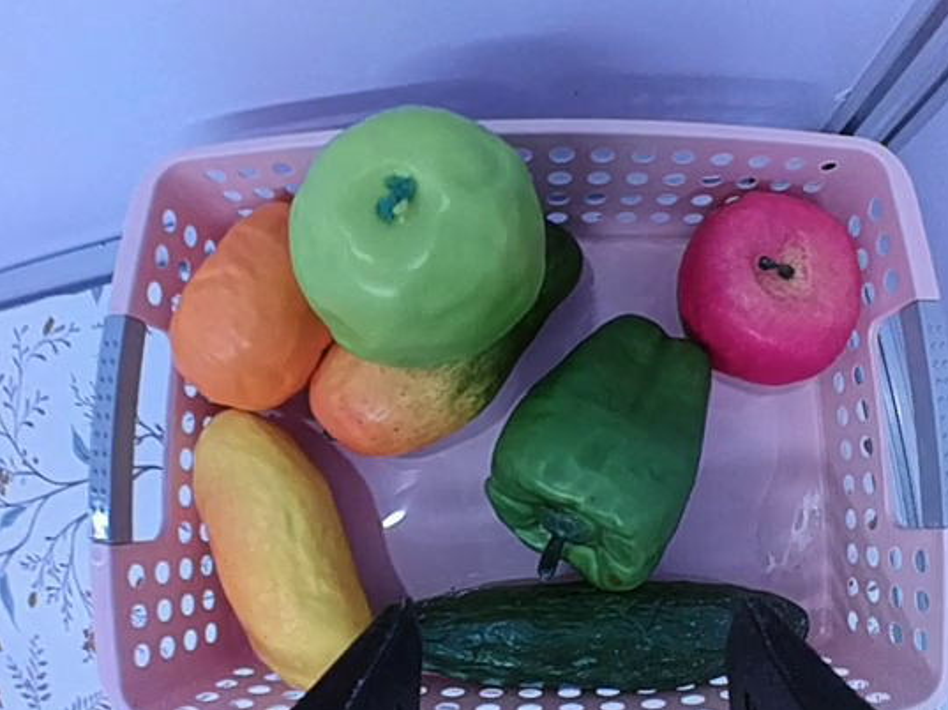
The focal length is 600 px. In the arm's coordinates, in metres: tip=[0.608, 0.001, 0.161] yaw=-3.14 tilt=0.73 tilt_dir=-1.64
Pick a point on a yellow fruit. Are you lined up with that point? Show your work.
Yellow fruit: pixel (267, 506)
Spot straight below the gripper: (554, 566)
Error right in the picture ~ -0.098 m
Error up in the picture ~ 0.018 m
Picture right, in the arm's axes = (cos(yaw), sin(yaw)) = (cos(-3.14), sin(-3.14)) = (-1.000, -0.002)
Picture up, in the arm's axes = (-sin(yaw), cos(yaw)) = (0.002, -1.000)
Move = error right * picture right + error up * picture up = -0.098 * (-1.000, -0.002) + 0.018 * (0.002, -1.000) = (0.098, -0.018) m
Target = tip + move = (0.608, 0.001) + (0.098, -0.018) = (0.706, -0.017) m
Length of the move = sqrt(0.098**2 + (-0.018)**2) = 0.100 m
Lined up (within 0.02 m)? 0.100 >= 0.02, so no
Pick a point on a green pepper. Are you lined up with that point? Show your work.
Green pepper: pixel (595, 456)
Spot straight below the gripper: (554, 566)
Error right in the picture ~ 0.013 m
Error up in the picture ~ 0.036 m
Picture right, in the arm's axes = (cos(yaw), sin(yaw)) = (cos(-3.14), sin(-3.14)) = (-1.000, -0.002)
Picture up, in the arm's axes = (-sin(yaw), cos(yaw)) = (0.002, -1.000)
Move = error right * picture right + error up * picture up = 0.013 * (-1.000, -0.002) + 0.036 * (0.002, -1.000) = (-0.013, -0.036) m
Target = tip + move = (0.608, 0.001) + (-0.013, -0.036) = (0.595, -0.035) m
Length of the move = sqrt((-0.013)**2 + (-0.036)**2) = 0.038 m
Lined up (within 0.02 m)? 0.038 >= 0.02, so no
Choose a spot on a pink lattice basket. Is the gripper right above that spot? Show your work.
Pink lattice basket: pixel (828, 493)
Spot straight below the gripper: (554, 566)
Error right in the picture ~ 0.124 m
Error up in the picture ~ 0.019 m
Picture right, in the arm's axes = (cos(yaw), sin(yaw)) = (cos(-3.14), sin(-3.14)) = (-1.000, -0.002)
Picture up, in the arm's axes = (-sin(yaw), cos(yaw)) = (0.002, -1.000)
Move = error right * picture right + error up * picture up = 0.124 * (-1.000, -0.002) + 0.019 * (0.002, -1.000) = (-0.124, -0.019) m
Target = tip + move = (0.608, 0.001) + (-0.124, -0.019) = (0.484, -0.018) m
Length of the move = sqrt((-0.124)**2 + (-0.019)**2) = 0.125 m
Lined up (within 0.02 m)? 0.125 >= 0.02, so no
